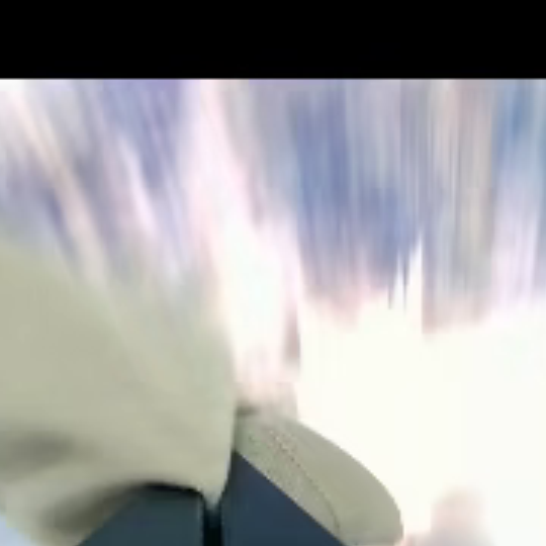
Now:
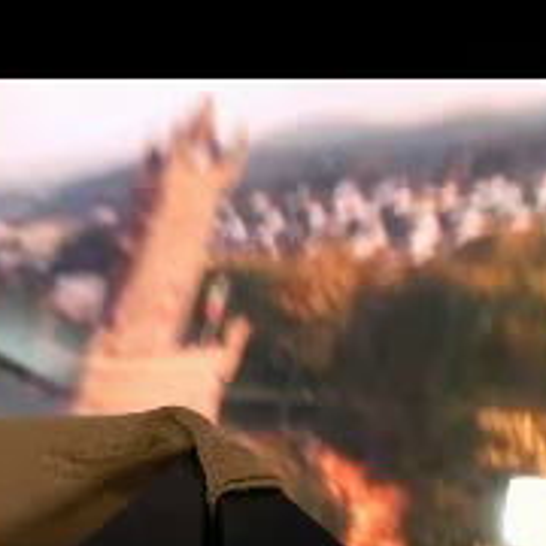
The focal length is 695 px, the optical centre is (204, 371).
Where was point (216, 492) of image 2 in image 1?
on the gripper
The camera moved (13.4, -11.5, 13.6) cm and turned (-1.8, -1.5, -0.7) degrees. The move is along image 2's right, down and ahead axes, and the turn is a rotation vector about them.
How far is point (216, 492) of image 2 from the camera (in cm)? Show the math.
In image 1: it moves with the camera, so can't triangulate
Depth by eye ≈ 13.2 cm
